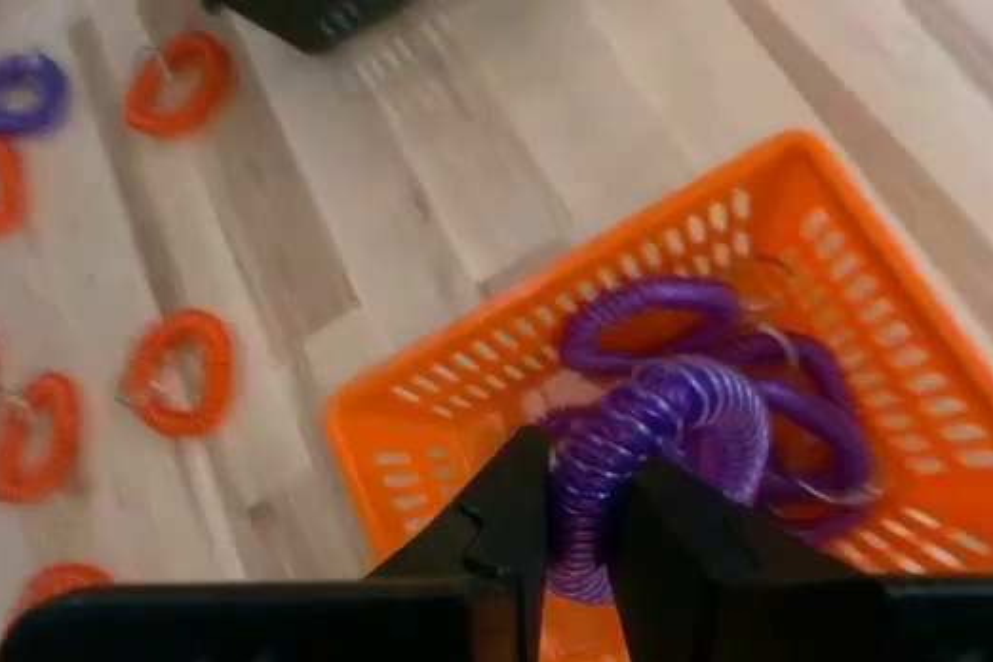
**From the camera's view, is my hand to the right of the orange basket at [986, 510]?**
nope

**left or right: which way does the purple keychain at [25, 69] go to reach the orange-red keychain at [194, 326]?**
right

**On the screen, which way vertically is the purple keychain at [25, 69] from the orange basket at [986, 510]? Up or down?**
up

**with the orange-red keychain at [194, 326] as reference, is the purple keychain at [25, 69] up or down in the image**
up

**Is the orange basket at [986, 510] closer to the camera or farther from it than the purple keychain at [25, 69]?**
closer

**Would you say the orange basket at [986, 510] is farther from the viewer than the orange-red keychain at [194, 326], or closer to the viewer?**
closer

